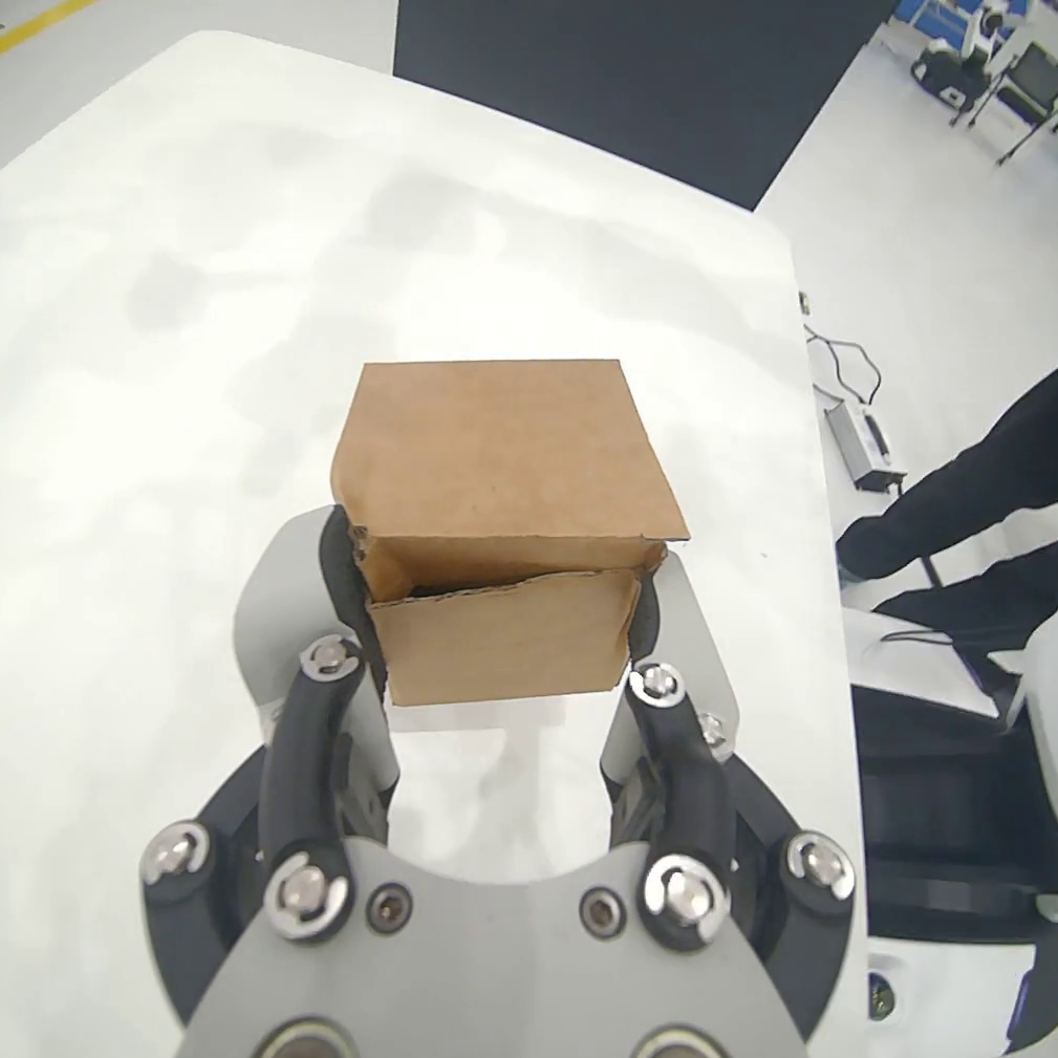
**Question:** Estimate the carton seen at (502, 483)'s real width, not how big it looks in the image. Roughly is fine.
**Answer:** 7 centimeters

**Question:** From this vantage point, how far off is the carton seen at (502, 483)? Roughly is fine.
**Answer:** 12 centimeters

